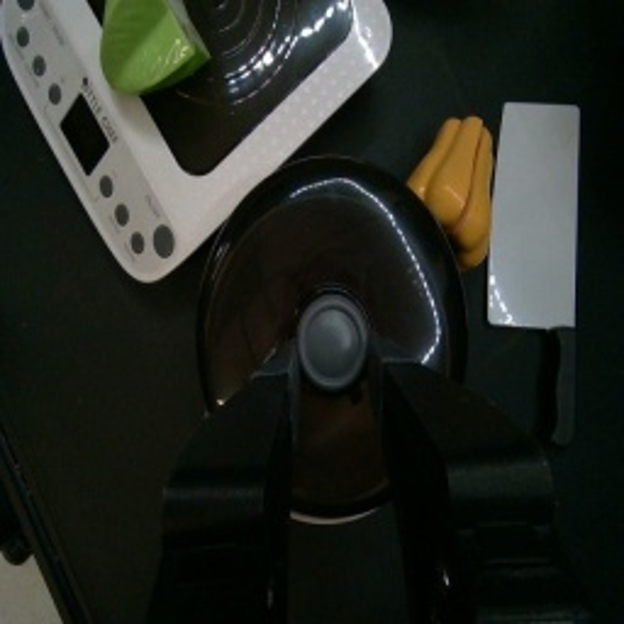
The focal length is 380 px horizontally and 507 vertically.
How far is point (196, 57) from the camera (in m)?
0.200
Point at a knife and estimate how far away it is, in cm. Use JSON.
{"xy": [535, 208], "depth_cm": 23.5}
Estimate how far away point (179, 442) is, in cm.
24.6
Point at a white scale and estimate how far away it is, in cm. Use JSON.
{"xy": [196, 110], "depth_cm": 21.6}
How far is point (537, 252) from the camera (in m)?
0.234
